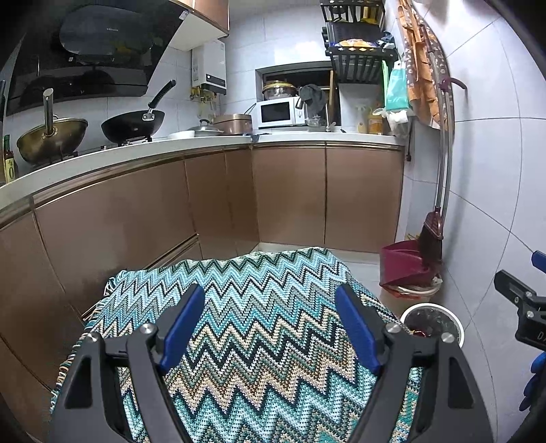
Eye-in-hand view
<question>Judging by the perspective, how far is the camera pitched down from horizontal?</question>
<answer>22°</answer>
